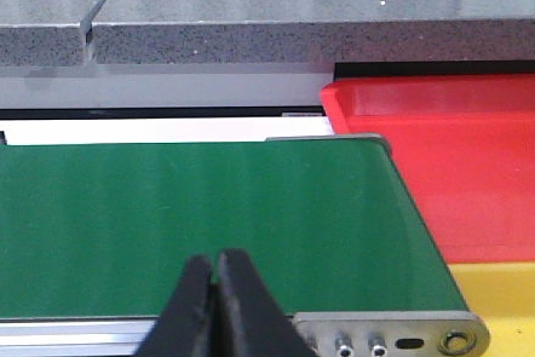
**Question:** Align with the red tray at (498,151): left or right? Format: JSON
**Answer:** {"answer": "right"}

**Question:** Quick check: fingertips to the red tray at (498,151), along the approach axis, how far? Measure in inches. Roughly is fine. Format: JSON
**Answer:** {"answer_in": 14}

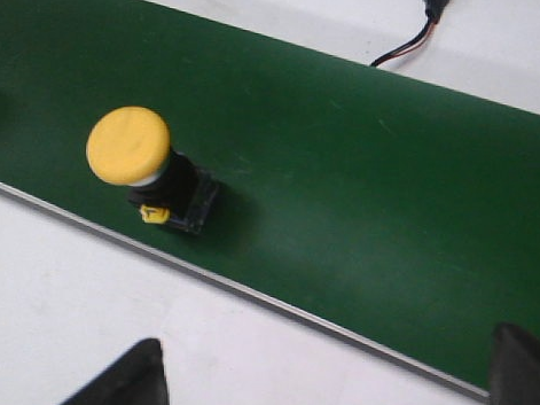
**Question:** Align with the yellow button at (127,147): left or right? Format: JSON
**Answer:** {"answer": "left"}

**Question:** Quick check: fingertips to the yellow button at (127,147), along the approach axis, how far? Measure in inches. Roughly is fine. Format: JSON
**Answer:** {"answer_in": 6}

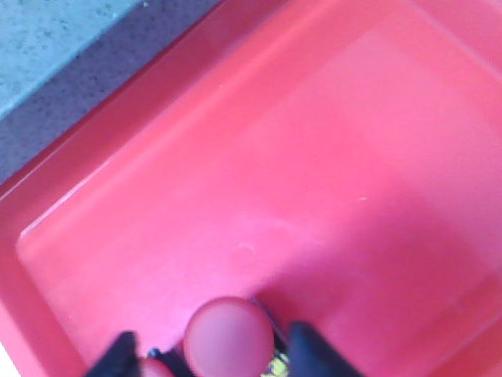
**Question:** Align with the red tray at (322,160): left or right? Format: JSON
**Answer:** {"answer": "right"}

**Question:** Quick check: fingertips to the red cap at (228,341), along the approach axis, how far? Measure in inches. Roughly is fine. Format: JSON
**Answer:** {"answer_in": 3}

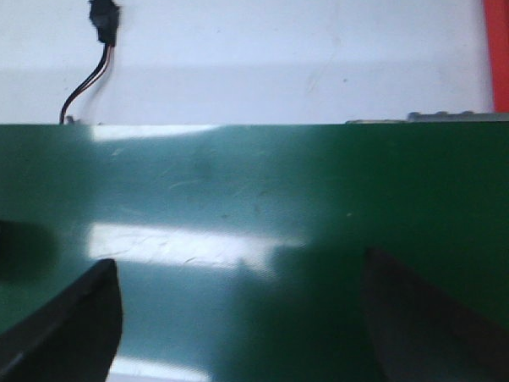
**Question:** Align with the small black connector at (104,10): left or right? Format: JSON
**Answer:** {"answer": "left"}

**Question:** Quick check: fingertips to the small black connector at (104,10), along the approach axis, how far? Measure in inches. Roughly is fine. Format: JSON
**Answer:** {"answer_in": 11}

